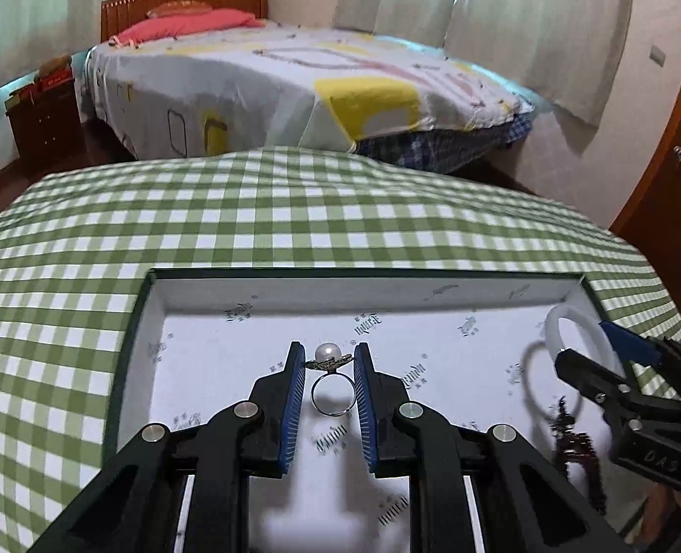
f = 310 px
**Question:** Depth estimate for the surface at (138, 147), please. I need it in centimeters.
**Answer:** The surface at (138, 147) sits about 78.4 centimeters away.

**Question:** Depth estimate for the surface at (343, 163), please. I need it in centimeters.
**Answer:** The surface at (343, 163) sits about 33.4 centimeters away.

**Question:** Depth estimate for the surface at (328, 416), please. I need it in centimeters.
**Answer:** The surface at (328, 416) sits about 14.2 centimeters away.

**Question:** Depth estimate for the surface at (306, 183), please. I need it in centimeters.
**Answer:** The surface at (306, 183) sits about 27.5 centimeters away.

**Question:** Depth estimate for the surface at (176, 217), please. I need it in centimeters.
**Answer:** The surface at (176, 217) sits about 21.9 centimeters away.

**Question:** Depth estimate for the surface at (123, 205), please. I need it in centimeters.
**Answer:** The surface at (123, 205) sits about 21.5 centimeters away.

